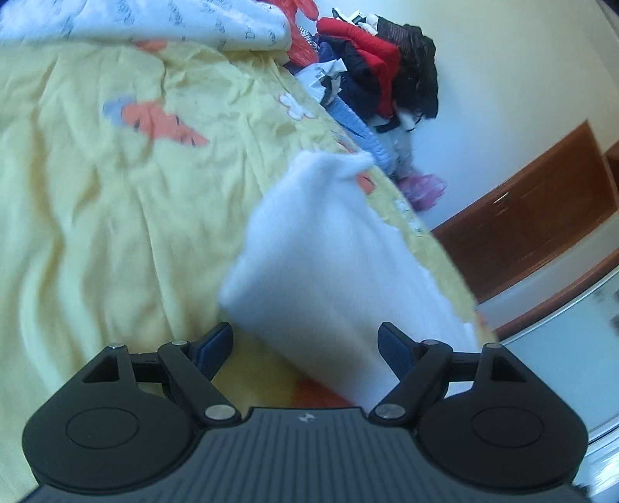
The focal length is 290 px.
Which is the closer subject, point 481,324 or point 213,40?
point 213,40

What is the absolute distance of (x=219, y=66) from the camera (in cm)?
28.0

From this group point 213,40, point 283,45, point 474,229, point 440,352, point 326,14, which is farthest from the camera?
point 474,229

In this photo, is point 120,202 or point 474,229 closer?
point 120,202

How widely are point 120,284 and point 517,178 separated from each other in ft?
8.341

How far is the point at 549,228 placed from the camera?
6.089 ft

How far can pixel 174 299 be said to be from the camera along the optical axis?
0.450 ft

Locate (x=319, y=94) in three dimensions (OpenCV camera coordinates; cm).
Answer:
(3.3, -38.7, 61.0)

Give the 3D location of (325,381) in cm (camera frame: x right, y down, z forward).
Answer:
(1.3, 7.8, 17.0)

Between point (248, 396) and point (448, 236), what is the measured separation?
2445 mm

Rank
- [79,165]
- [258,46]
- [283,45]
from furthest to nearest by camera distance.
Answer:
[283,45] → [258,46] → [79,165]

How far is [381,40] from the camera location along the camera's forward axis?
119.8 centimetres

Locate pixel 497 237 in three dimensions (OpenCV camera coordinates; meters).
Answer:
(1.649, -0.174, 2.087)

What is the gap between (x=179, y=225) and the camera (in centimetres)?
16.1

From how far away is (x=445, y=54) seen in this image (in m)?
1.586

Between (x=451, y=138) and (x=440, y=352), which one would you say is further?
(x=451, y=138)

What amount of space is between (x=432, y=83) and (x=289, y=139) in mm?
1866

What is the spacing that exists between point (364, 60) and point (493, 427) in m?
1.604

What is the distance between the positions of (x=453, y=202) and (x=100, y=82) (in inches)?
95.43

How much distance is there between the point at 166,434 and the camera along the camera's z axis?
48 mm

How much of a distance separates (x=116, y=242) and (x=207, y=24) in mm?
308

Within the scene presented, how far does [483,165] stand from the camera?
189.6 cm

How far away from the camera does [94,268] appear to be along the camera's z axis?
109 millimetres
